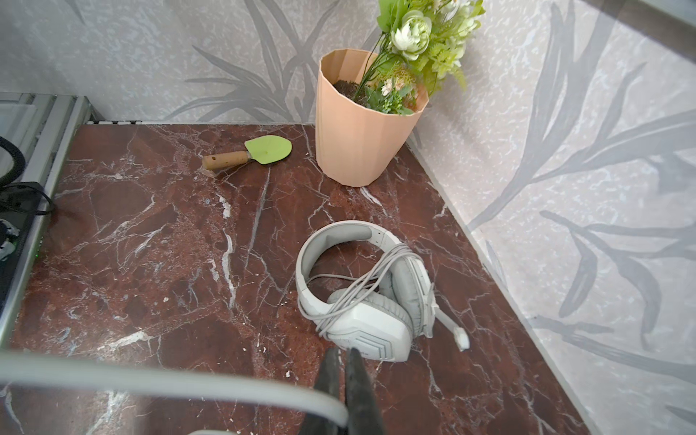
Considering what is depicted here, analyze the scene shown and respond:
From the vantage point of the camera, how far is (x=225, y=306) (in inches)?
13.60

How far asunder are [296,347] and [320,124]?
13.67 inches

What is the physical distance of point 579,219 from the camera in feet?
1.266

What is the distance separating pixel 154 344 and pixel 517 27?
0.724 m

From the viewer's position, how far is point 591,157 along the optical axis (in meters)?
0.365

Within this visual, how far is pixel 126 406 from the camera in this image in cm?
26.8

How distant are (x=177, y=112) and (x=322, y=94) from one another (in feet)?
1.266

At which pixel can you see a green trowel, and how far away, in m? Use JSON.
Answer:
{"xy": [263, 150], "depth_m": 0.518}

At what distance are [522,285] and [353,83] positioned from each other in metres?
0.507

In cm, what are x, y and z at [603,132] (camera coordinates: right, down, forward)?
(37.9, -11.6, 35.0)

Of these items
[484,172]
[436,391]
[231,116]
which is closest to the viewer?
[436,391]

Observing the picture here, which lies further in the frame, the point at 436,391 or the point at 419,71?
the point at 419,71

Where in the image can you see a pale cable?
(188, 380)

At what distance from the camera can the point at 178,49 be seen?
1.582 ft

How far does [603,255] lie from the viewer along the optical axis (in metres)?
0.365

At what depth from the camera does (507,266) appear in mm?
497

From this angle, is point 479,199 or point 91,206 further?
point 479,199

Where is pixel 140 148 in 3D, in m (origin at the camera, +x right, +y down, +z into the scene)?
(-0.370, -0.125, 0.457)

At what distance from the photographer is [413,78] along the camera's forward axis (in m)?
0.400
